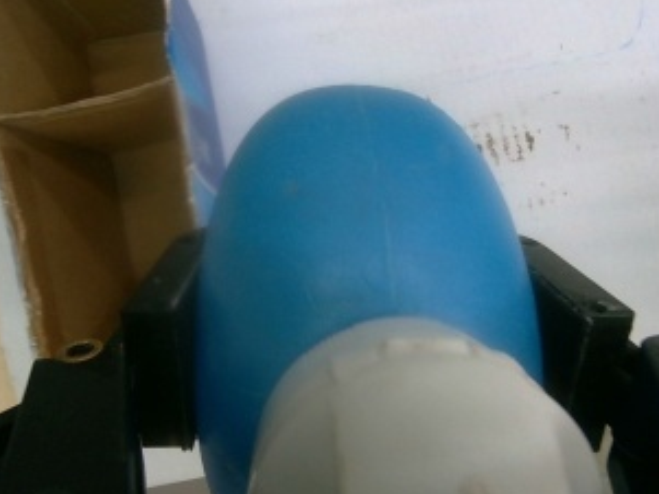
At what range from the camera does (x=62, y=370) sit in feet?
0.216

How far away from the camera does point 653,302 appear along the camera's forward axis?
1.435 feet

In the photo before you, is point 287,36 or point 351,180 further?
point 287,36

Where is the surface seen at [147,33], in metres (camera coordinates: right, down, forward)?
(-0.153, -0.179, 0.389)

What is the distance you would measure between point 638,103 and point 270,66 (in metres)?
0.322

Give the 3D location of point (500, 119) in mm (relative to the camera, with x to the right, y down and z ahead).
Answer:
(147, -111, 417)

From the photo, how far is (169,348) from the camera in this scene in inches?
2.91

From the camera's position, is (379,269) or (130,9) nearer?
(379,269)

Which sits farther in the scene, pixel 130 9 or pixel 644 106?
pixel 644 106

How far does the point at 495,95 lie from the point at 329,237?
0.392 m

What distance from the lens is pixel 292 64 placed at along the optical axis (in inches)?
15.80

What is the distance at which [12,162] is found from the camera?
24.3 centimetres

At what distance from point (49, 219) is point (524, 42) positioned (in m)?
0.396

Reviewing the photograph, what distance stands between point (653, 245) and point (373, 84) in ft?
0.944

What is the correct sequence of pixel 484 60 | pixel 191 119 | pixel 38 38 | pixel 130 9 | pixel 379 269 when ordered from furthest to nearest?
pixel 484 60 > pixel 130 9 > pixel 38 38 > pixel 191 119 > pixel 379 269

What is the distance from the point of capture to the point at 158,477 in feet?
1.362

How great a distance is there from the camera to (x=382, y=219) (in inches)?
2.95

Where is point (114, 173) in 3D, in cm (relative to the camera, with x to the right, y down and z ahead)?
(-18.1, -6.2, 39.1)

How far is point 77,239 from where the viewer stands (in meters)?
0.304

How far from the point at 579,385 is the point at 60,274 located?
0.280m

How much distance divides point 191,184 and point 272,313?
7.24 inches

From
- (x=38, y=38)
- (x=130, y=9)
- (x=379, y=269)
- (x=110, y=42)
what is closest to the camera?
(x=379, y=269)

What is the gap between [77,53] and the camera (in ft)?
1.191
